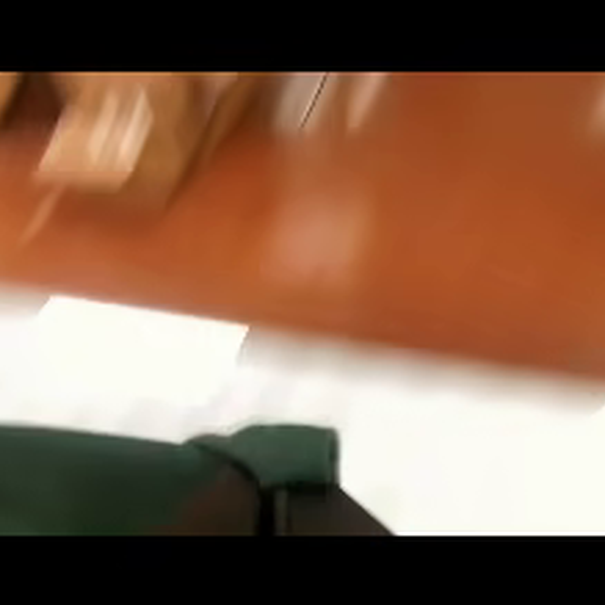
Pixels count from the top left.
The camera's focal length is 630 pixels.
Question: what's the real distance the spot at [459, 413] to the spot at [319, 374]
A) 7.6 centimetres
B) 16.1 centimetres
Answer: B) 16.1 centimetres

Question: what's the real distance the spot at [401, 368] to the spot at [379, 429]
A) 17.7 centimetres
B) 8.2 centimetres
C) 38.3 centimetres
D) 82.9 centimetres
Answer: B) 8.2 centimetres

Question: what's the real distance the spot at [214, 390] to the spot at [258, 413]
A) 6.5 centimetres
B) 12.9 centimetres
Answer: A) 6.5 centimetres

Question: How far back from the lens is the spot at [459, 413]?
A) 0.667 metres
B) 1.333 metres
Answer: A) 0.667 metres

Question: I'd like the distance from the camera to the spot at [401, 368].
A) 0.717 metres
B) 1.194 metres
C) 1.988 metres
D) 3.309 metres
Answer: A) 0.717 metres

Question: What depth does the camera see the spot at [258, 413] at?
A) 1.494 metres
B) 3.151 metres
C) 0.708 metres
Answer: C) 0.708 metres

